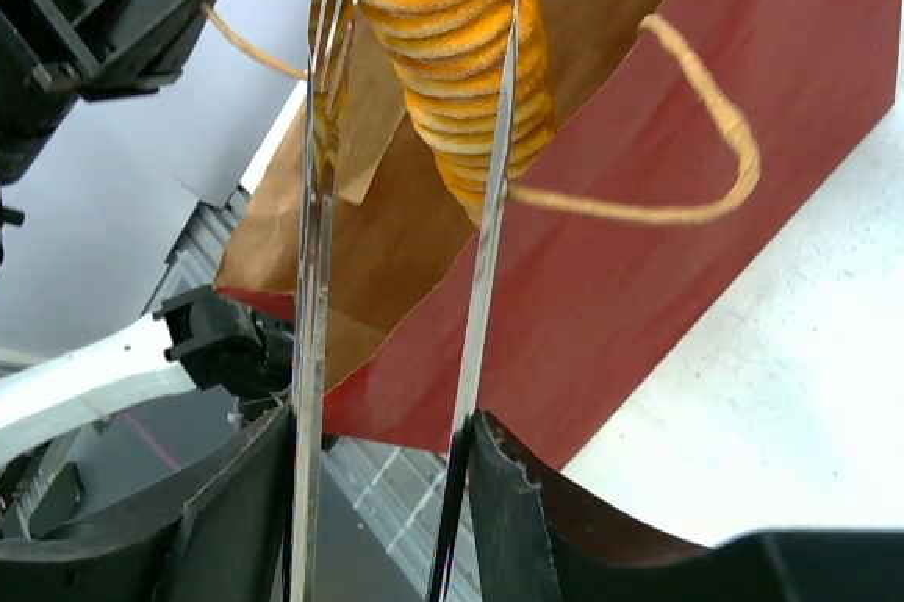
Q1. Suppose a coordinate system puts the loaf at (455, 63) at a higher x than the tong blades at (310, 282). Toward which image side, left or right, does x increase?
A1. right

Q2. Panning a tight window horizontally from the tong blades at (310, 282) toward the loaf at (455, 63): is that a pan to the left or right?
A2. right

